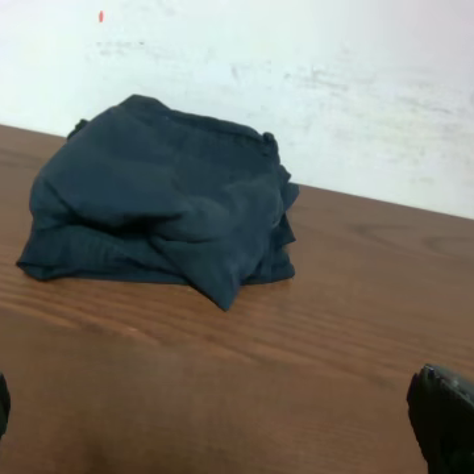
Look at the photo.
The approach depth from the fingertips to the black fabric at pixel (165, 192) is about 10.1 inches.
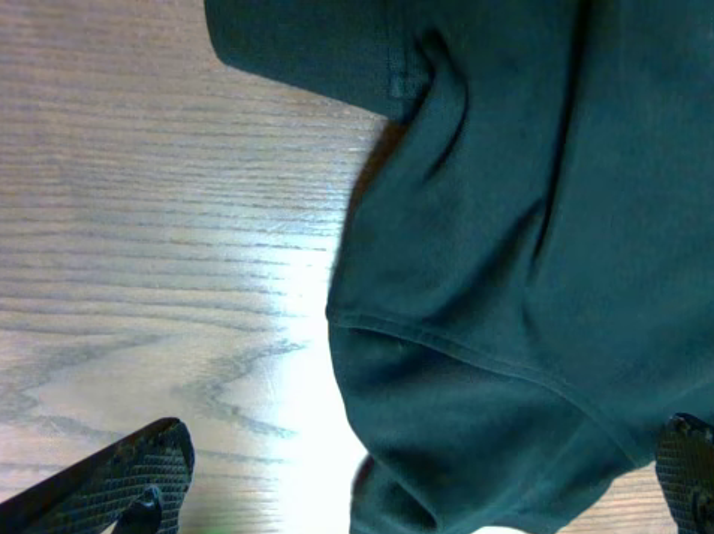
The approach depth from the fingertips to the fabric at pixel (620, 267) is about 5.3 inches.
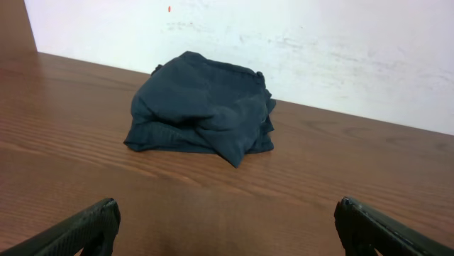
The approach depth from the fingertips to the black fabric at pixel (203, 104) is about 10.1 inches.
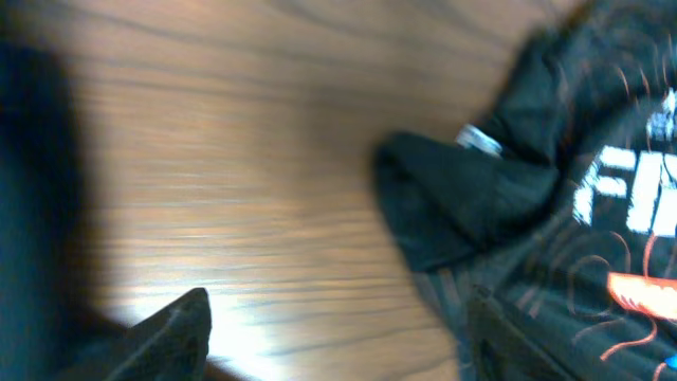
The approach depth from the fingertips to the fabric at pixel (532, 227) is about 4.6 inches.
